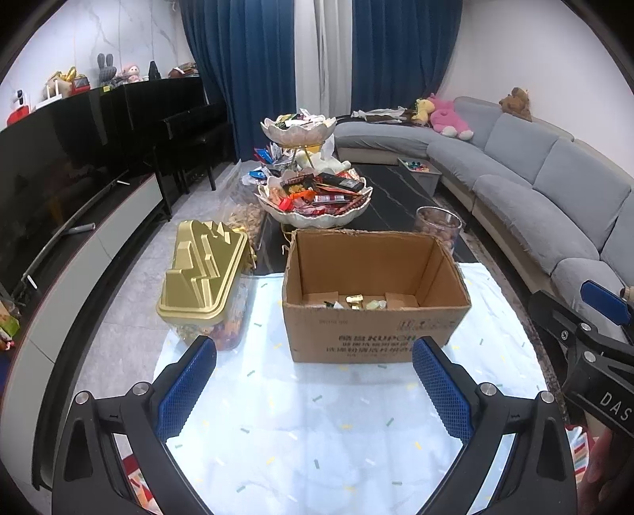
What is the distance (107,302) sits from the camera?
970mm

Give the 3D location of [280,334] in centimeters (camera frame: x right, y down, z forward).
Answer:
(-5.9, 11.3, 41.2)

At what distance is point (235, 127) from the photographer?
2.193m

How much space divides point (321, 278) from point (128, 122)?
1758mm

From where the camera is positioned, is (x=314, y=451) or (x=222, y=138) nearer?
(x=314, y=451)

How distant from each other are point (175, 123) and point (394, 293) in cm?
170.7

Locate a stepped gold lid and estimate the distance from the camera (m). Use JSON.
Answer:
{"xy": [202, 273], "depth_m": 0.340}

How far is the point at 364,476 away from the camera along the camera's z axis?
233 mm

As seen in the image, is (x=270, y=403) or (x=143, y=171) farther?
(x=143, y=171)

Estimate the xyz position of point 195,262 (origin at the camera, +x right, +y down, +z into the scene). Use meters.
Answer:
(-0.177, -0.010, 0.332)

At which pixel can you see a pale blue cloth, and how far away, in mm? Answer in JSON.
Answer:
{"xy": [317, 428], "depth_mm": 291}

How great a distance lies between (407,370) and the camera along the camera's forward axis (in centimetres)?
35.0

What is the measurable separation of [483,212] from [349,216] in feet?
3.512

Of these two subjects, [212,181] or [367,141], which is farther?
[212,181]

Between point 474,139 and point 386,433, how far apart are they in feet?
7.984

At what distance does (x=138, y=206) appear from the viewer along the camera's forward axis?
1175 millimetres

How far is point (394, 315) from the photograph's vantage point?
0.871 ft

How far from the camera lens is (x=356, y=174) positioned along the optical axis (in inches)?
24.47

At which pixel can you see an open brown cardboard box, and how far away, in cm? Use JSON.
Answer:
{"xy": [373, 329], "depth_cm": 28.7}

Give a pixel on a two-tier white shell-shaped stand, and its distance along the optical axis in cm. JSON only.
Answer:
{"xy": [315, 198], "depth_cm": 53.2}

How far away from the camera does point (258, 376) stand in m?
0.353
